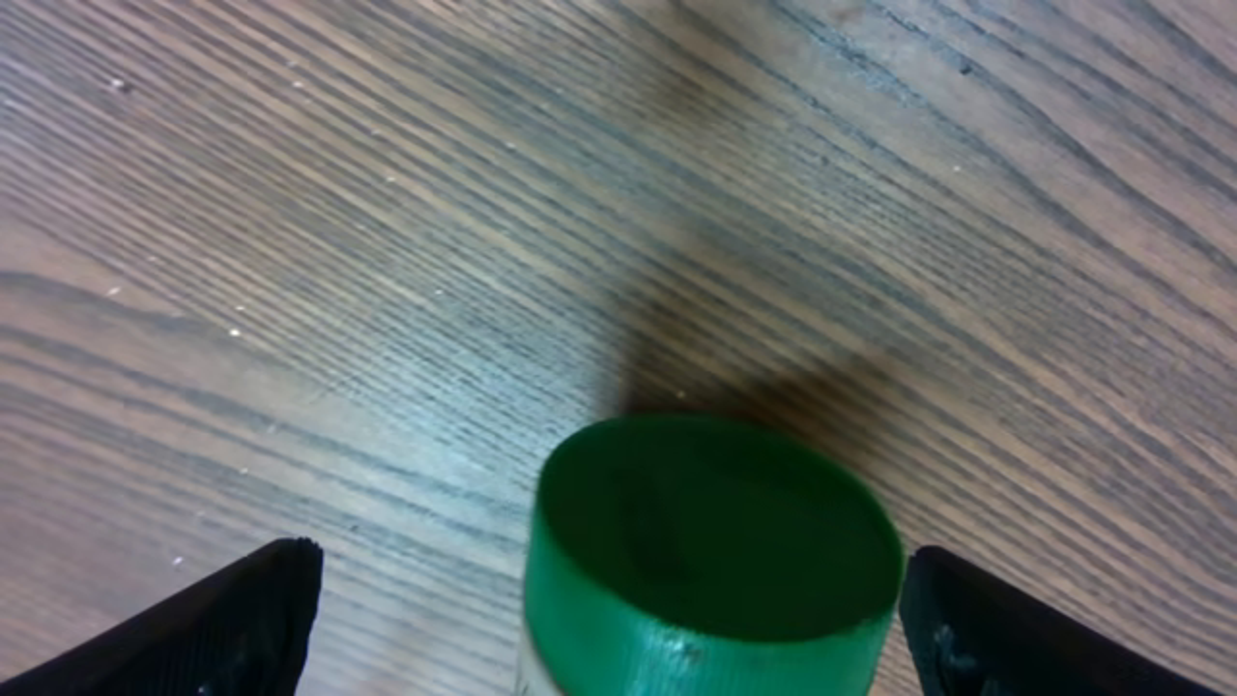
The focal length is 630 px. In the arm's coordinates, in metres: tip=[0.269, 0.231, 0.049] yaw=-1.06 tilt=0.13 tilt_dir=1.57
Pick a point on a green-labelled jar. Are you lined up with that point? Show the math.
Green-labelled jar: pixel (741, 598)
Going straight down, the gripper lands at: (628, 476)
Gap right in the picture: about 0.020 m
Gap up in the picture: about -0.002 m
Picture right, in the arm's axes = (cos(yaw), sin(yaw)) = (cos(-1.06), sin(-1.06)) = (0.489, -0.872)
Picture up, in the arm's axes = (-sin(yaw), cos(yaw)) = (0.872, 0.489)
Move = gap right * picture right + gap up * picture up = 0.020 * (0.489, -0.872) + (-0.002) * (0.872, 0.489) = (0.008, -0.018) m
Target = tip + move = (0.269, 0.231) + (0.008, -0.018) = (0.277, 0.213) m
Length of the move = sqrt(0.008^2 + (-0.018)^2) = 0.01970 m
Lined up (within 0.02 m)? 0.01970 < 0.02, so yes
